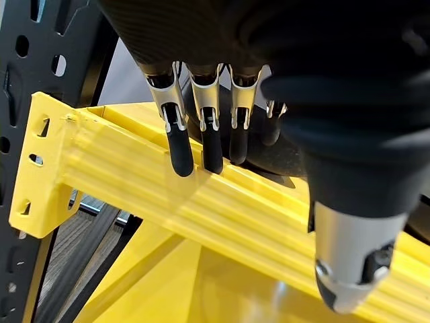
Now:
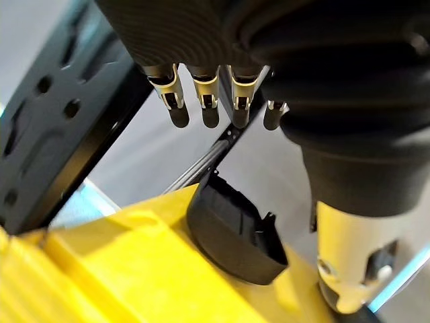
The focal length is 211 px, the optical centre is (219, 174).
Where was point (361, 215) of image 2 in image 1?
on the gripper
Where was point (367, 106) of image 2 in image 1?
on the gripper
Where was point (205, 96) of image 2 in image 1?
on the gripper
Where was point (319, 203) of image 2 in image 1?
on the gripper
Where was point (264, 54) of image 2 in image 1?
on the gripper
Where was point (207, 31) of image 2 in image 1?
on the gripper
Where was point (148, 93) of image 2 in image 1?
moved
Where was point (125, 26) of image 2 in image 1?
on the gripper
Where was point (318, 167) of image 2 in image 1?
on the gripper
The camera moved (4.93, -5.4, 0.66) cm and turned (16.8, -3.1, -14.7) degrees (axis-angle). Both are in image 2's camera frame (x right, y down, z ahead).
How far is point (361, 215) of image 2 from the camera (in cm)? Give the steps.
In image 1: it moves with the camera, so can't triangulate
Depth ≈ 5.7 cm
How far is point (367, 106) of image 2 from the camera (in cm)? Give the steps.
In image 1: it moves with the camera, so can't triangulate
Depth ≈ 4.4 cm
